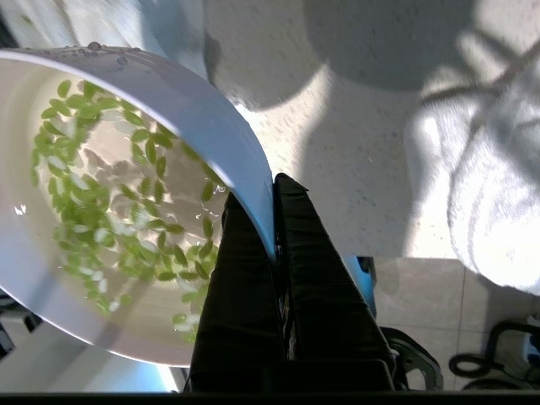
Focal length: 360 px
**Which object has the greater depth, the surface at 408,178 or the surface at 137,329?**
The surface at 408,178.

**Of the surface at 105,373 and the surface at 463,82, which sits deeper in the scene?**
The surface at 105,373.

**Of the surface at 6,265 and the surface at 410,64, which is a longer way from the camera?**
The surface at 410,64.

**Report the point-to-point distance between the surface at 6,265 and the surface at 152,314. Measure in metres.**
0.065m.

**How far is the surface at 152,314 from me, looking through this camera, in metres?**
0.162m.

